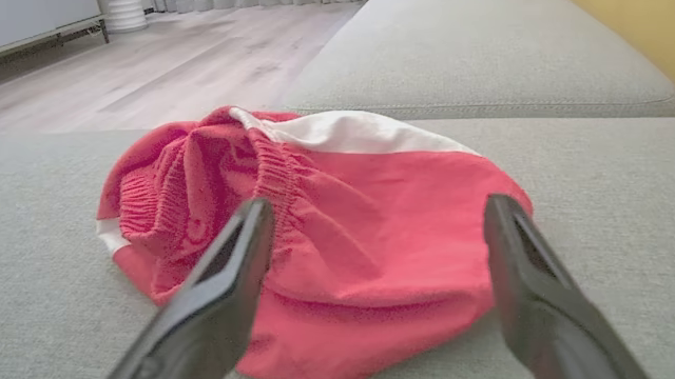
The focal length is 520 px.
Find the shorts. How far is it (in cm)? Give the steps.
Position in the image: (350, 215)
Endpoints: (253, 377), (350, 112)
Span in the image = √((350 - 253)² + (377 - 112)²) = 282 px
True span ≈ 13.4 cm
Depth = focal length · true span / span in the image = 520 · 13.4 / 282 = 24.7 cm
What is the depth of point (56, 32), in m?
2.593
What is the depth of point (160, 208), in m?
0.252
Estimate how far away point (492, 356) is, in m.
0.227
